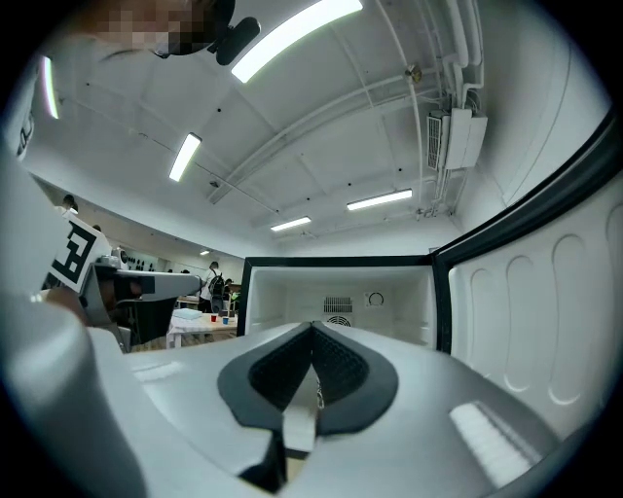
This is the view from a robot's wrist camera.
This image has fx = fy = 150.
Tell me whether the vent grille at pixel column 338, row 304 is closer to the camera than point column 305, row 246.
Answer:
Yes.
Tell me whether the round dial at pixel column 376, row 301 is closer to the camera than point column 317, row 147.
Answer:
Yes.
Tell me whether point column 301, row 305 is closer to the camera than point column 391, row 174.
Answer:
Yes.
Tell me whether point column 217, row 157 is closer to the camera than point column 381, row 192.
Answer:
Yes.
